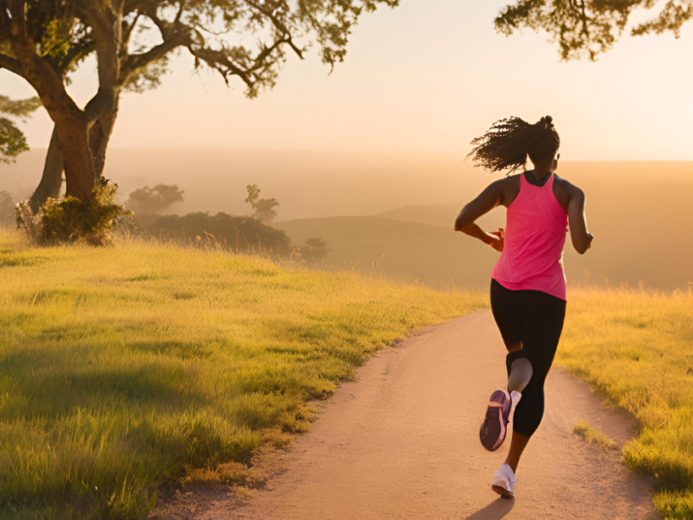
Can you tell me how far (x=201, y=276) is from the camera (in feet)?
47.9

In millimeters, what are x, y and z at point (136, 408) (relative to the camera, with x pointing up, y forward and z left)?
(-1209, 5469, 1700)

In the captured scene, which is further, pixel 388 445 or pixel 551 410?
pixel 551 410

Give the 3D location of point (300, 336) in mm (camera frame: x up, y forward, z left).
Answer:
(-1073, 9320, 632)

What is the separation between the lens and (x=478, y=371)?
337 inches

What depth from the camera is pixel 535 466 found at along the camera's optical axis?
5.18 metres

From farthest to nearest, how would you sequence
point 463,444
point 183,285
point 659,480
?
point 183,285, point 463,444, point 659,480

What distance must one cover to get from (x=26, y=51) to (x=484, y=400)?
53.0ft

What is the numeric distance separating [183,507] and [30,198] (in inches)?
802

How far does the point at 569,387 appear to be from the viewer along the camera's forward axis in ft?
26.0

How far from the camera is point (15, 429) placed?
4.88 metres

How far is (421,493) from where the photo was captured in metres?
4.51

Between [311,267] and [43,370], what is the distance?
12204mm

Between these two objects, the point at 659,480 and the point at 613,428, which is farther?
the point at 613,428

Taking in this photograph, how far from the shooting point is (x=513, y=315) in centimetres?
443

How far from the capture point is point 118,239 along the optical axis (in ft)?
67.6

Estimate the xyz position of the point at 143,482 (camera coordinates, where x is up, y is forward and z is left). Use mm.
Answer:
(-1398, 4224, 1266)

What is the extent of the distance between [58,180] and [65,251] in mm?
6644

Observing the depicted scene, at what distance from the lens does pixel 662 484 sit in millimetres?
4668

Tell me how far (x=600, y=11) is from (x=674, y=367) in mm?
10586

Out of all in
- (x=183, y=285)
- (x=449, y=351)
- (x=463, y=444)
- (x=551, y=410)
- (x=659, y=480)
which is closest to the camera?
(x=659, y=480)

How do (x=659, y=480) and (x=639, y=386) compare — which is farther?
(x=639, y=386)

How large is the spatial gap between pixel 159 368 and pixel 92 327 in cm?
248
